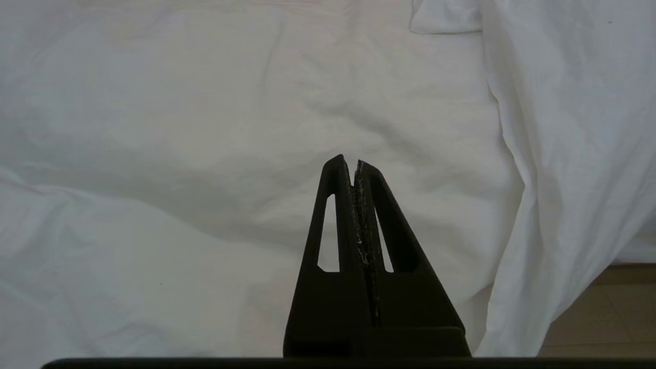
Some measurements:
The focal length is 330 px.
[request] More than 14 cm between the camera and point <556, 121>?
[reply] Yep
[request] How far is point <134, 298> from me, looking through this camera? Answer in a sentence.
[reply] Looking through the camera, point <134, 298> is about 29.1 cm away.
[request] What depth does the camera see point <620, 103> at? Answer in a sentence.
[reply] In camera coordinates, point <620, 103> has a depth of 28.6 cm.
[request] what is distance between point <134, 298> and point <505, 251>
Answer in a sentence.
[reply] Point <134, 298> and point <505, 251> are 32.6 cm apart.
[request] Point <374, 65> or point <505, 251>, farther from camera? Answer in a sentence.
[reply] Comparing point <374, 65> with point <505, 251>, the object at greater depth is point <374, 65>.
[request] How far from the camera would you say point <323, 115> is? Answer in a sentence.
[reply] The distance from the camera to point <323, 115> comes out to 31.2 cm.
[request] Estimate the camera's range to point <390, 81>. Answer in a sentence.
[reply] The distance from the camera to point <390, 81> comes out to 31.8 cm.
